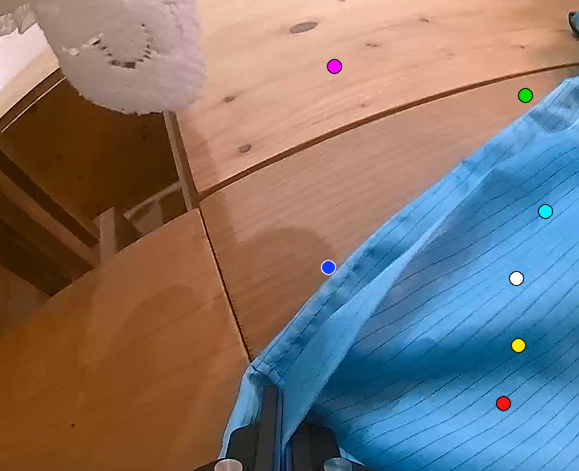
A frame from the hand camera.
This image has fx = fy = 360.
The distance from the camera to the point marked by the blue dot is 0.16 metres.
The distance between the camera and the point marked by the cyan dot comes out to 0.13 metres.
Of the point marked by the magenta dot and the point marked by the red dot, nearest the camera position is the point marked by the red dot.
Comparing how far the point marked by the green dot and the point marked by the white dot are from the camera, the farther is the point marked by the green dot.
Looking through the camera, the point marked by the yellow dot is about 0.10 metres away.
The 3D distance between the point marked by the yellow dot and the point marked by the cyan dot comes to 0.07 metres.
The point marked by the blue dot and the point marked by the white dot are 0.08 metres apart.
